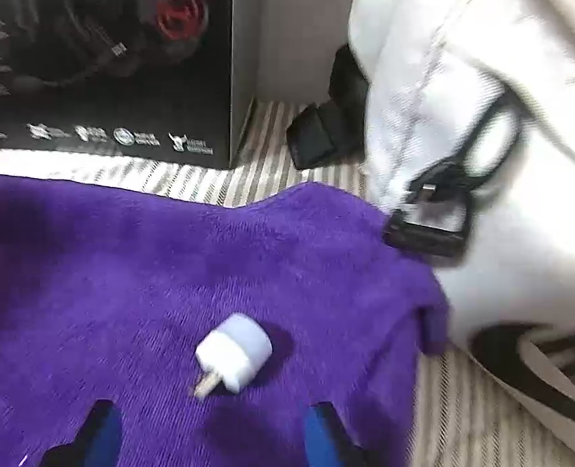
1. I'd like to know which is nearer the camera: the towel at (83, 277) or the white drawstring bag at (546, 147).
In the depth comparison of the towel at (83, 277) and the white drawstring bag at (546, 147), the closer one is the white drawstring bag.
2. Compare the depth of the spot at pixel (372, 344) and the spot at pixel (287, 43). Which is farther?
Measured from the camera, the farther of the spot at pixel (372, 344) and the spot at pixel (287, 43) is the spot at pixel (287, 43).
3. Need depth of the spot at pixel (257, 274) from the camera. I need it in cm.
From the viewpoint of this photo, the spot at pixel (257, 274) is 17.7 cm away.
